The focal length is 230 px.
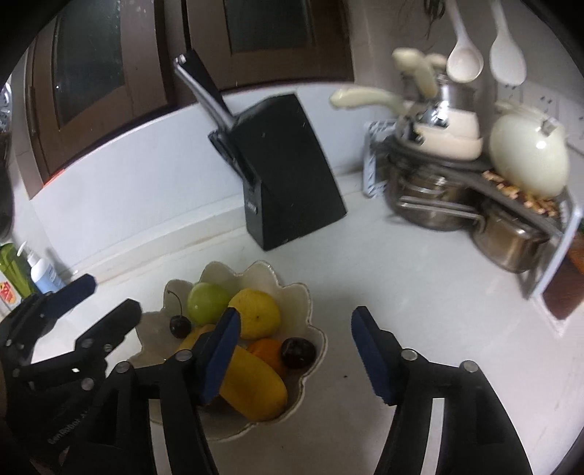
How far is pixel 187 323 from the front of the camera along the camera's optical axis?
8.73 inches

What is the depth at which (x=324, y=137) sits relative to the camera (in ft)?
1.347

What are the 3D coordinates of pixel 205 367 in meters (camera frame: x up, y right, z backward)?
(-0.041, -0.032, -0.067)

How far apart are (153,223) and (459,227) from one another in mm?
580

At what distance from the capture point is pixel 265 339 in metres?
0.193

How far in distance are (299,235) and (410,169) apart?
22.7cm

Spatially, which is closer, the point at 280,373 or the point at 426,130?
the point at 280,373

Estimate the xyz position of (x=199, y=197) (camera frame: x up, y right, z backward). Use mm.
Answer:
(99, -177, -379)

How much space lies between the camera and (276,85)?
0.363 meters

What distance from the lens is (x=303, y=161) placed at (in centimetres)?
30.3

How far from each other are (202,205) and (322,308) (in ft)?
0.939

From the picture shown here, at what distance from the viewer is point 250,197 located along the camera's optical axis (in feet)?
1.125

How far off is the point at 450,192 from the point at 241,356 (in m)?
0.373

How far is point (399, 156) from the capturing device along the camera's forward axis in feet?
1.125

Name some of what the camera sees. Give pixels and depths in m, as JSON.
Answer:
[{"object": "yellow mango", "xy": [255, 380], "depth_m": 0.134}, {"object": "dark plum", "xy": [297, 352], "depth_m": 0.173}, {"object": "white flower-shaped bowl", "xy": [295, 296], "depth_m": 0.214}]

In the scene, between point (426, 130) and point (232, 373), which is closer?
point (232, 373)

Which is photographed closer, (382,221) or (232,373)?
(232,373)

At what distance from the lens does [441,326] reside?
0.218 metres
